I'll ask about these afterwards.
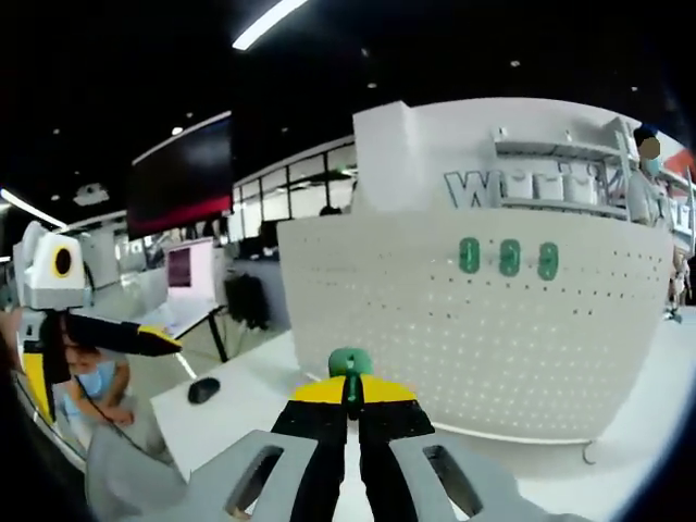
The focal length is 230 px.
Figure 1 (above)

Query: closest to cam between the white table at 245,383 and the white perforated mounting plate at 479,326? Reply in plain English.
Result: Between the white table at 245,383 and the white perforated mounting plate at 479,326, the lens is nearest to the white perforated mounting plate.
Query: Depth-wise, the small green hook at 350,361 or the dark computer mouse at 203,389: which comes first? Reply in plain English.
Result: Weighing the small green hook at 350,361 against the dark computer mouse at 203,389 for camera distance, the nearer is the small green hook.
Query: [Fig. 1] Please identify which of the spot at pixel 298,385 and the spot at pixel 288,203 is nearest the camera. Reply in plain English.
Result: Between the spot at pixel 298,385 and the spot at pixel 288,203, the one more in the foreground is the spot at pixel 298,385.
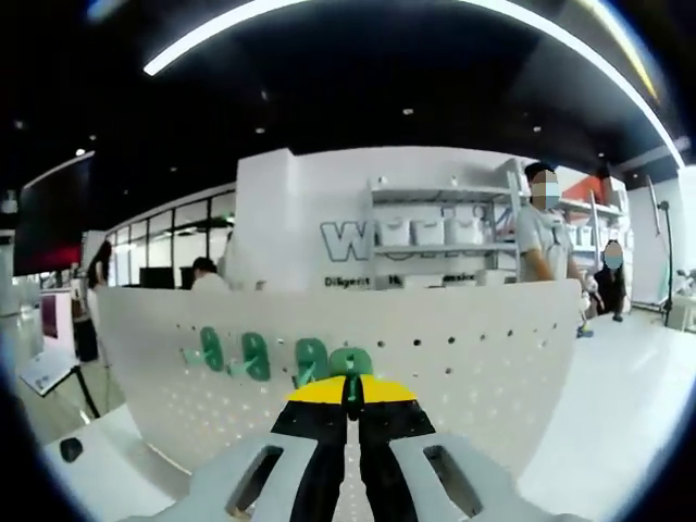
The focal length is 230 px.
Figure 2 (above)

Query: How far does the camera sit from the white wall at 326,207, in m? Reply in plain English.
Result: Along the camera's viewing axis, the white wall at 326,207 is 2.707 meters out.
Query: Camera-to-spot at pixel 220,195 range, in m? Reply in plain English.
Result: The estimated depth of the spot at pixel 220,195 from the camera is 3.343 meters.
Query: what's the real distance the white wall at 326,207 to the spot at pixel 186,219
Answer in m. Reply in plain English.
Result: The distance from the white wall at 326,207 to the spot at pixel 186,219 is 2.929 meters.
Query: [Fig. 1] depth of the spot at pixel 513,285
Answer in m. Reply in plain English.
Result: Along the camera's viewing axis, the spot at pixel 513,285 is 0.229 meters out.
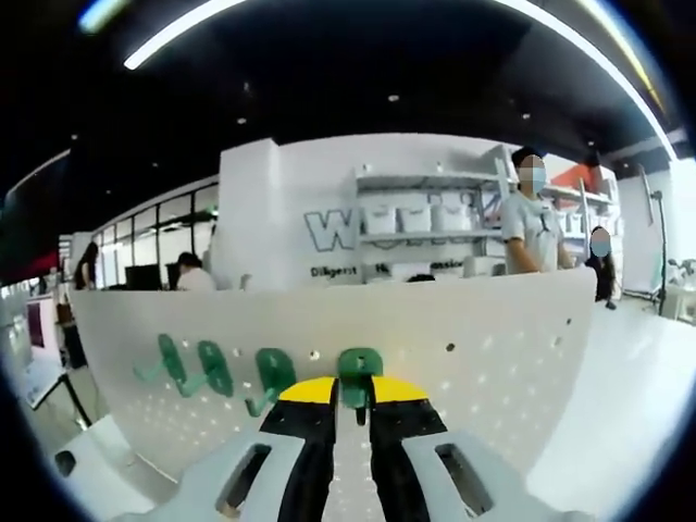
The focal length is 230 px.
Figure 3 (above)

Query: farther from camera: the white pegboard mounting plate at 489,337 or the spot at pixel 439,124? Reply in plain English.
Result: Between the white pegboard mounting plate at 489,337 and the spot at pixel 439,124, the more distant from the lens is the spot at pixel 439,124.
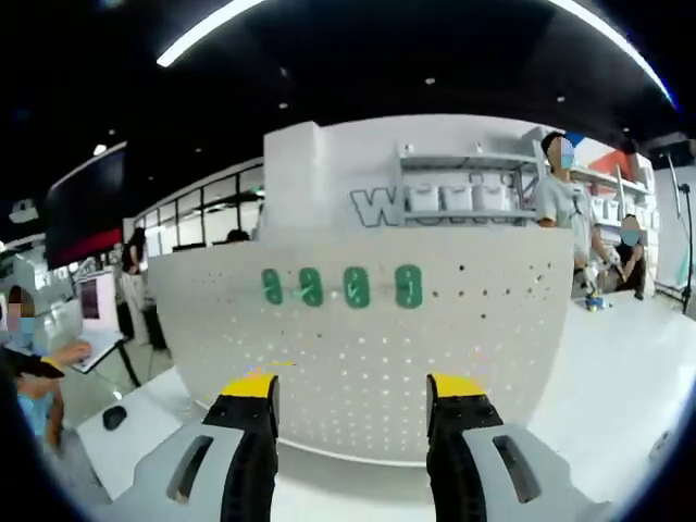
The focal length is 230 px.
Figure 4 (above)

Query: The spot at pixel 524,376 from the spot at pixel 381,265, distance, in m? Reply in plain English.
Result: The estimated distance from the spot at pixel 381,265 to the spot at pixel 524,376 is 0.229 meters.
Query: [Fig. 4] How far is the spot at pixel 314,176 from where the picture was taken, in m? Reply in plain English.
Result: The depth of the spot at pixel 314,176 is 2.524 meters.
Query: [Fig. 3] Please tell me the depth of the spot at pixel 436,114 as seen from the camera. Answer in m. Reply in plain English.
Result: Measured from the camera, the spot at pixel 436,114 is 2.048 meters away.
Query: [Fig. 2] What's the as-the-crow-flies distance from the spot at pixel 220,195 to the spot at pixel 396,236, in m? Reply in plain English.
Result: The direct distance between the spot at pixel 220,195 and the spot at pixel 396,236 works out to 3.130 meters.
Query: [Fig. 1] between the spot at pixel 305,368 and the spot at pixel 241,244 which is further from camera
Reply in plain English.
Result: Of the two, the spot at pixel 305,368 and the spot at pixel 241,244, the farther is the spot at pixel 241,244.
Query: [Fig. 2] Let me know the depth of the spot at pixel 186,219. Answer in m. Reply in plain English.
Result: The range from the camera to the spot at pixel 186,219 is 3.468 meters.
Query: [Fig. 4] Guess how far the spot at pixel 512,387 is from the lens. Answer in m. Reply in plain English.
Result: The scene depth at the spot at pixel 512,387 is 0.207 meters.
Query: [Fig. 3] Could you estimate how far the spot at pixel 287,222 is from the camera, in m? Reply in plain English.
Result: Measured from the camera, the spot at pixel 287,222 is 2.651 meters away.
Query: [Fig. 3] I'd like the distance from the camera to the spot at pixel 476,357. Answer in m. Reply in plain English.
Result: Measured from the camera, the spot at pixel 476,357 is 0.118 meters away.
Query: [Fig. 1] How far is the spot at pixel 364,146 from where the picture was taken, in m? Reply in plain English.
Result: From where the picture was taken, the spot at pixel 364,146 is about 2.639 meters away.
